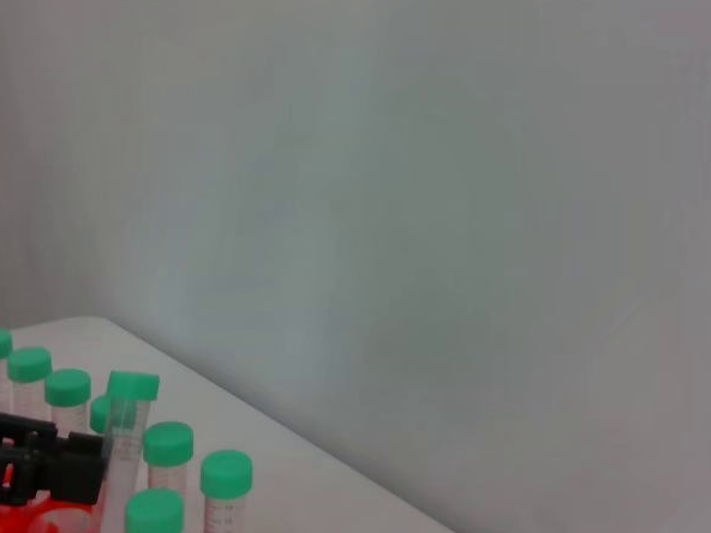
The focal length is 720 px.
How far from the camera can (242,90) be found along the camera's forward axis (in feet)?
1.678

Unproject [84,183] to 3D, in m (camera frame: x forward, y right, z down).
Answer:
(0.669, -0.247, -0.076)

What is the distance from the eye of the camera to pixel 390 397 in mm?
467

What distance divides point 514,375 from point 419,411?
7.6 cm

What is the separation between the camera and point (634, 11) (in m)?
0.329

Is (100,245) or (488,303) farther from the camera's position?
(100,245)

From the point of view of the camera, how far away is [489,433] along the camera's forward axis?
0.422 metres

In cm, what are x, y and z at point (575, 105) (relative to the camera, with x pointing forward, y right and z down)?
(35.4, 10.7, -7.9)

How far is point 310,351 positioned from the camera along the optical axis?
510mm

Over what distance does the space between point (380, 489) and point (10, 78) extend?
0.550 m

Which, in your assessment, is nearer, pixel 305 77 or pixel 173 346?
pixel 305 77

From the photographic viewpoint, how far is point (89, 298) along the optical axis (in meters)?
0.700

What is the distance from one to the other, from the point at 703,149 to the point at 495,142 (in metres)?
0.103

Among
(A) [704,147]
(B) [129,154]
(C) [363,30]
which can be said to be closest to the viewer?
(A) [704,147]

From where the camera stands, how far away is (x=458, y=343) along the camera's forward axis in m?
0.425

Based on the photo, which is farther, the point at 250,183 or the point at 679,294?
the point at 250,183

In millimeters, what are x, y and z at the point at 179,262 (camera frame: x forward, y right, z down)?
(594, -143, -3)

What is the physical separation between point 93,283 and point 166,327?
0.115 meters

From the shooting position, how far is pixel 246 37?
499mm

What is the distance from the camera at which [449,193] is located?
1.349 ft

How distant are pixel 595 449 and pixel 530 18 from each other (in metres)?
0.222

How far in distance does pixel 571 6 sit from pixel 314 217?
21.1 cm

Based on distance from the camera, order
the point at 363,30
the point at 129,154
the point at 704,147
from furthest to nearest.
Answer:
the point at 129,154 > the point at 363,30 > the point at 704,147
